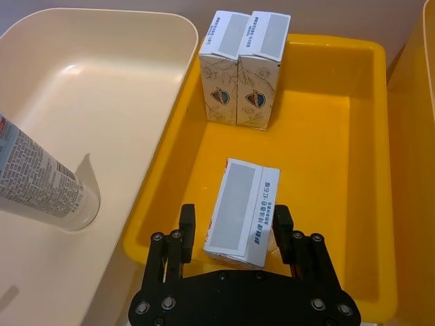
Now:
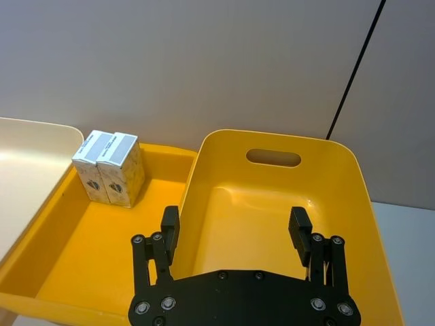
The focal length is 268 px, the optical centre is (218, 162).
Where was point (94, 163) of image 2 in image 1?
[234, 58]
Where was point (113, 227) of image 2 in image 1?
[247, 157]
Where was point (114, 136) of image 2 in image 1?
[254, 17]
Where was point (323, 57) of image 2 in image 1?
out of view
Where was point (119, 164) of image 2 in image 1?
[278, 59]
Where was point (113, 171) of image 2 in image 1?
[264, 71]
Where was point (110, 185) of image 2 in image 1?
[247, 96]
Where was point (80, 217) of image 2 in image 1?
[200, 143]
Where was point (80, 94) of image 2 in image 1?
out of view
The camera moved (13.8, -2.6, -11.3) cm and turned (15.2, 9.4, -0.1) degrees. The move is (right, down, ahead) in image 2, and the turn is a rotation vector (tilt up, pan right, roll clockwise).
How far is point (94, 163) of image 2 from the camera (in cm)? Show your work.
Same point in image 1: (234, 58)
Lens distortion: small
With the camera's turn undone = (234, 58) rotated by (-15.2, -9.4, 0.1) degrees = (190, 134)
Disparity in x = 190 - 94 = 96 px
Pixels from centre = 190 - 218 = -28 px
Depth = (focal length * move right - pixels from centre * move ahead) / disparity = (268 * 13.8 - (-28) * (-11.3)) / 96 = (3698.4 - 316.4) / 96 = 3382 / 96 = 35.2 cm
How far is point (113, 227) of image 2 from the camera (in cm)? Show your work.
Same point in image 1: (247, 157)
Lens distortion: small
With the camera's turn undone = (247, 157) rotated by (-15.2, -9.4, 0.1) degrees = (203, 230)
Disparity in x = 203 - 113 = 90 px
Pixels from centre = 203 - 218 = -15 px
Depth = (focal length * move right - pixels from centre * move ahead) / disparity = (268 * 13.8 - (-15) * (-11.3)) / 90 = (3698.4 - 169.5) / 90 = 3528.9 / 90 = 39.2 cm
